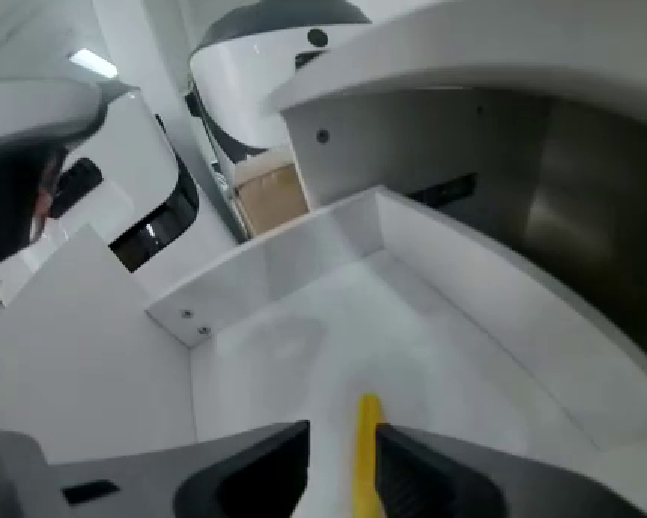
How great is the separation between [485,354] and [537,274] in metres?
0.078

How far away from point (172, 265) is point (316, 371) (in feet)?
1.860

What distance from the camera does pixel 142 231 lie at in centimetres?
50.7

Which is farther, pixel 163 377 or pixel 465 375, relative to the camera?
pixel 163 377

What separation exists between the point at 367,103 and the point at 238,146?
471mm

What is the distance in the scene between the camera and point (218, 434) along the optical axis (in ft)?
0.512

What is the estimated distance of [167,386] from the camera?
0.173 metres

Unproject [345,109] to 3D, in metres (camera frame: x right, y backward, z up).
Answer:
(0.019, -0.220, 0.153)

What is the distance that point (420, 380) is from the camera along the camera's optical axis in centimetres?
14.7

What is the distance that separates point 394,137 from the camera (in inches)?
9.73

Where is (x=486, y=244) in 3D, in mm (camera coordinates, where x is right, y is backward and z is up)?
(117, -143, 15)

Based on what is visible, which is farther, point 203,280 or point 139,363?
point 203,280

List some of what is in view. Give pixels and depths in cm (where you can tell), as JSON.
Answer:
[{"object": "drawer", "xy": [300, 341], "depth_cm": 20.8}, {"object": "yellow screwdriver", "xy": [366, 466]}]

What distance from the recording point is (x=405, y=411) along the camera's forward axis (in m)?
0.132

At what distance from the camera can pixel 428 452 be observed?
0.052 metres

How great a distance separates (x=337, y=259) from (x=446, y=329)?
0.143m

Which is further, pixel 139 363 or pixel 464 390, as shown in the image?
pixel 139 363

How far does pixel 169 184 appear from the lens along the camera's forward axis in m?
0.549
